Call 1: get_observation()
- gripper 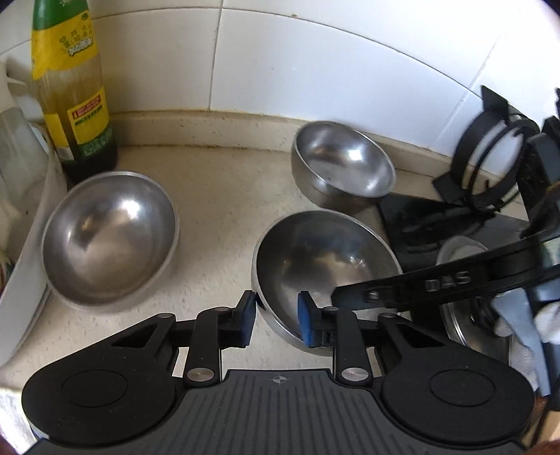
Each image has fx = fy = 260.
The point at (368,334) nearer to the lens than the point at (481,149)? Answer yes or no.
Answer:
yes
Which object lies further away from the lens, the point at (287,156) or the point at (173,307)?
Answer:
Between the point at (287,156) and the point at (173,307), the object deeper in the scene is the point at (287,156).
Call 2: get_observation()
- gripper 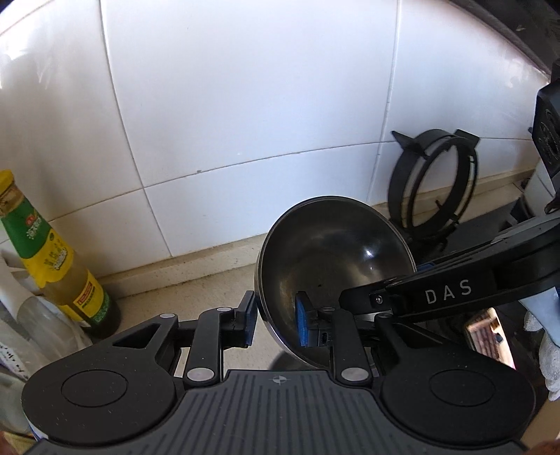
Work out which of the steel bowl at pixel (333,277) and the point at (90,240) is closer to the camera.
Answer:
Between the steel bowl at pixel (333,277) and the point at (90,240), the lens is nearest to the steel bowl at pixel (333,277).
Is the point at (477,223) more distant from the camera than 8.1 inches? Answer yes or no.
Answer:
yes
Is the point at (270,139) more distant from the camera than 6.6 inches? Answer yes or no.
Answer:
yes
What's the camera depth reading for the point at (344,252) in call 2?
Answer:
The depth of the point at (344,252) in call 2 is 7.1 inches.
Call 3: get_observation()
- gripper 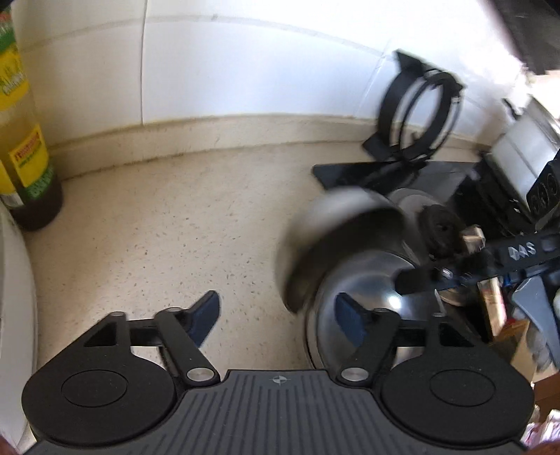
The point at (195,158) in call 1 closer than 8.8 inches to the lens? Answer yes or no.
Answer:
no
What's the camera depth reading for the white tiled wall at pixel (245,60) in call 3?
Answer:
The white tiled wall at pixel (245,60) in call 3 sits 9.6 inches from the camera.
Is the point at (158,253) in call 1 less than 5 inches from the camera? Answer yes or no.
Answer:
no
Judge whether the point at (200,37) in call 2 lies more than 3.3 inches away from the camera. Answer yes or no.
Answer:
yes
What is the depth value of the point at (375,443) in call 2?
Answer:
From the lens, the point at (375,443) in call 2 is about 1.5 inches away.
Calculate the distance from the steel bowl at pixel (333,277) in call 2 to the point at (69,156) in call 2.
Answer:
distance from the steel bowl at pixel (333,277) in call 2 to the point at (69,156) in call 2 is roughly 11.4 inches
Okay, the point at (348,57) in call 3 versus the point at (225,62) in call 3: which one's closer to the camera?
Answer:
The point at (348,57) in call 3 and the point at (225,62) in call 3 differ in depth, and the closer of them is the point at (225,62) in call 3.
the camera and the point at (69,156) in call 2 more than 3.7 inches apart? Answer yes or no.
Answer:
yes
